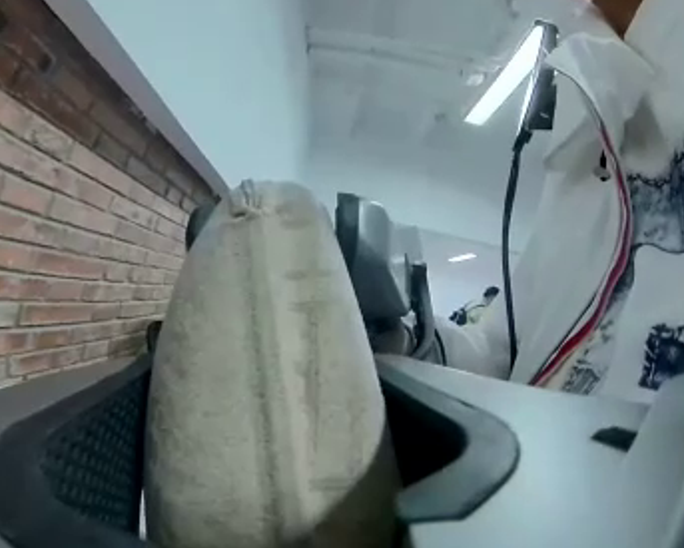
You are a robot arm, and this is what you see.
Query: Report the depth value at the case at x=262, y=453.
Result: Approximately 76 millimetres.
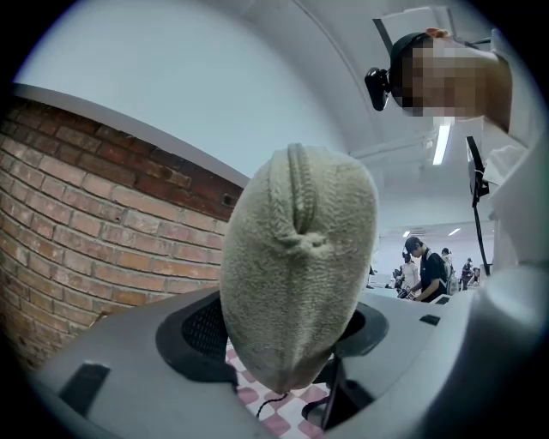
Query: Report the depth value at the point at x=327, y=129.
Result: Approximately 934 millimetres.
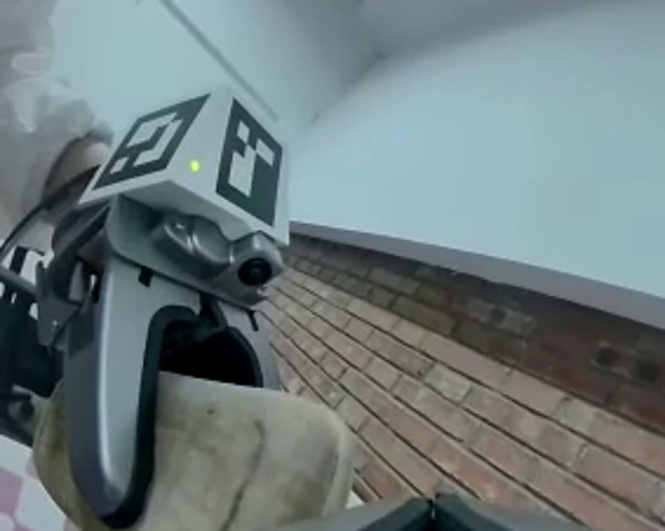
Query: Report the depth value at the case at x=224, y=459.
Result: Approximately 111 millimetres.
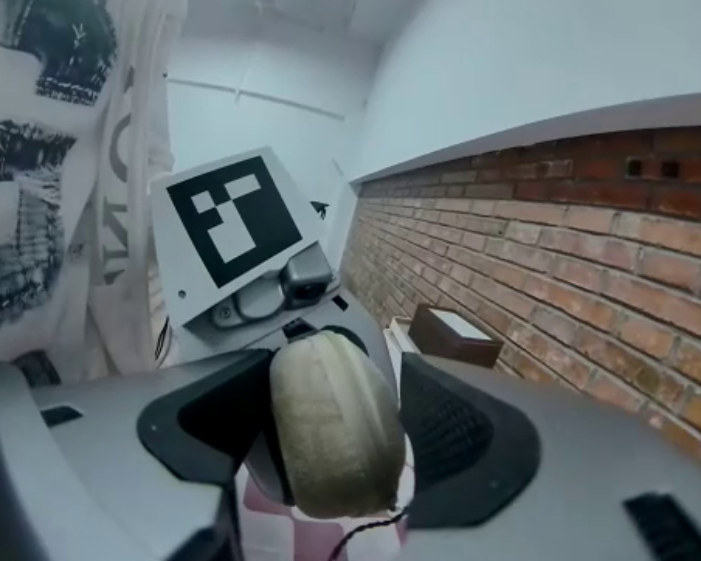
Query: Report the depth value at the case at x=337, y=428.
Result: Approximately 81 millimetres.
